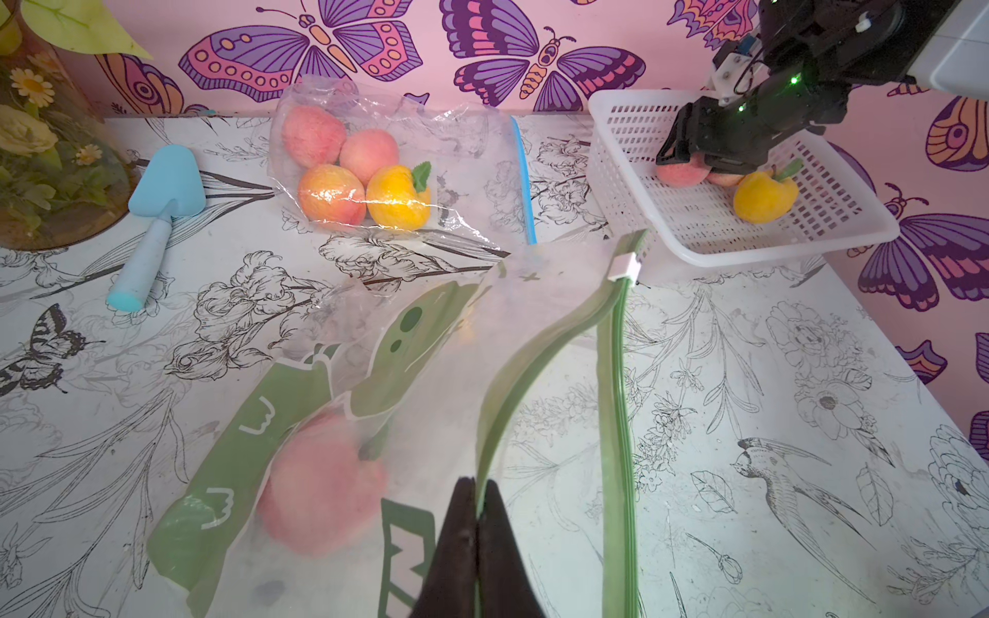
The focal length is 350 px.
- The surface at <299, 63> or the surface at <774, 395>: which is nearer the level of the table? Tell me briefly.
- It's the surface at <774, 395>.
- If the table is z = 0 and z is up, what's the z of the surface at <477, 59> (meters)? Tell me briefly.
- It's 0.06 metres up.
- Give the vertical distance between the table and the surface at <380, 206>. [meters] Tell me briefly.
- Its height is 0.06 metres.
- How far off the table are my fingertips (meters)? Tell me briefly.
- The drop is 0.24 metres.
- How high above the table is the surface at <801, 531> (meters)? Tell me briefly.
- Its height is 0.00 metres.
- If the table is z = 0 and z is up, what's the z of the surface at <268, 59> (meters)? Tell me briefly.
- Its height is 0.05 metres.
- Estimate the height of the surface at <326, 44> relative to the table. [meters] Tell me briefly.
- Its height is 0.07 metres.
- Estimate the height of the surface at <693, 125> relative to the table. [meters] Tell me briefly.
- Its height is 0.12 metres.
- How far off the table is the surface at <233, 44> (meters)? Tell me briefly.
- It's 0.07 metres up.
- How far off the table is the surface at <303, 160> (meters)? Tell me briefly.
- It's 0.05 metres up.
